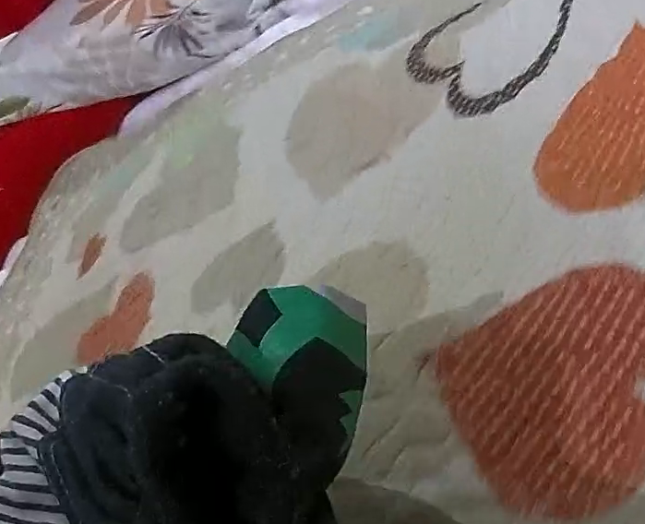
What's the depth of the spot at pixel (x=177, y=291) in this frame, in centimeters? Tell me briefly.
Maybe 34.6 centimeters.
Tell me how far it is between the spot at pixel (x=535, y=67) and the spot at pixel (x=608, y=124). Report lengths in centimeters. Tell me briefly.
Around 6.3 centimeters, point to point.
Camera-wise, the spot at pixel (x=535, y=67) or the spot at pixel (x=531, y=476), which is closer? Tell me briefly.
The spot at pixel (x=531, y=476) is in front.
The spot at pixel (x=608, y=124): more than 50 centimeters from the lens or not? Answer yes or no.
no
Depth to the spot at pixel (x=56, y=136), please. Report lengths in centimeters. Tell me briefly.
That's 66.8 centimeters.
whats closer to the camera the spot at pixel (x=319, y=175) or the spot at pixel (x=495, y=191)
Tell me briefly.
The spot at pixel (x=495, y=191) is in front.
